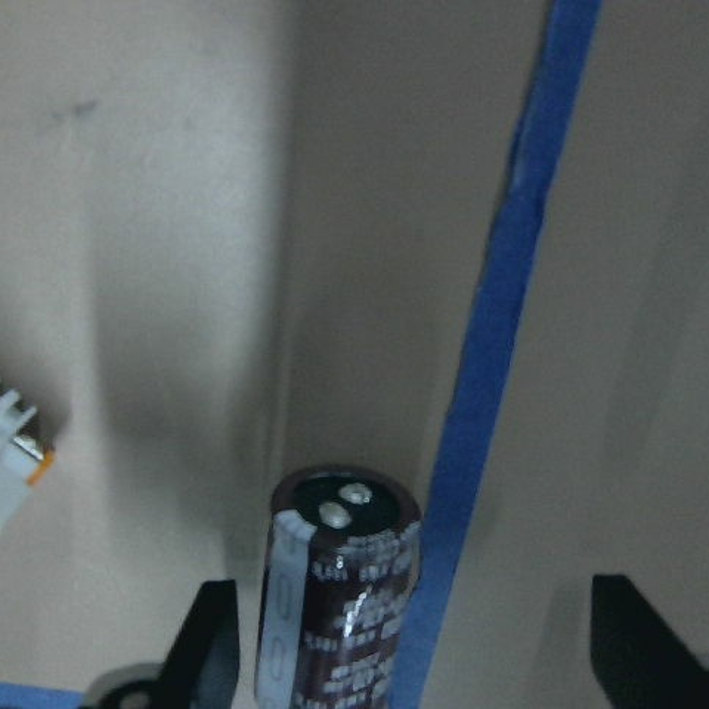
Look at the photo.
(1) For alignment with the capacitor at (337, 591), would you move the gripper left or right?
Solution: left
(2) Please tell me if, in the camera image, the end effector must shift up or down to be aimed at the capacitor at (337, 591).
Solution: up
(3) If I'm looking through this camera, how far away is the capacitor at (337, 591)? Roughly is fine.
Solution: 5 inches
